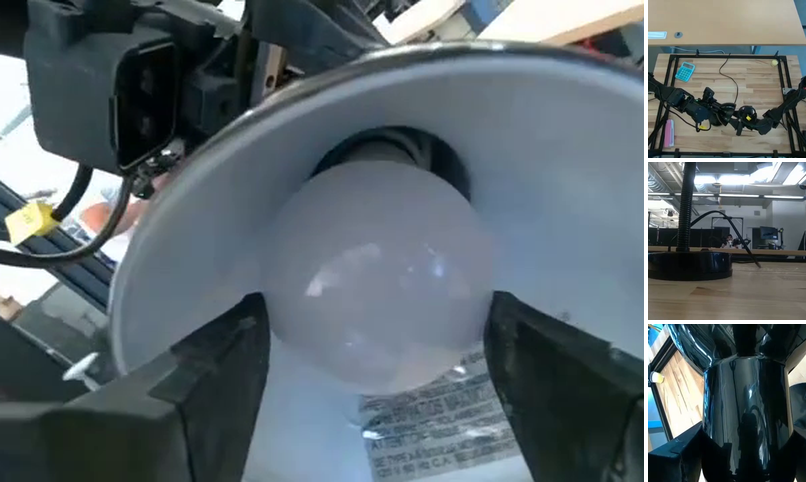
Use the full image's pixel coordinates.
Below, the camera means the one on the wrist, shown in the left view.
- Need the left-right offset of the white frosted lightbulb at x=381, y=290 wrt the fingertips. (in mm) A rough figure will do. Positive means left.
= +2
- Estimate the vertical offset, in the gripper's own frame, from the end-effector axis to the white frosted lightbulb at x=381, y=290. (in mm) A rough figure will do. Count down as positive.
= -12
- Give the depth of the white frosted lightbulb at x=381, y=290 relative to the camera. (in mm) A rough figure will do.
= 94
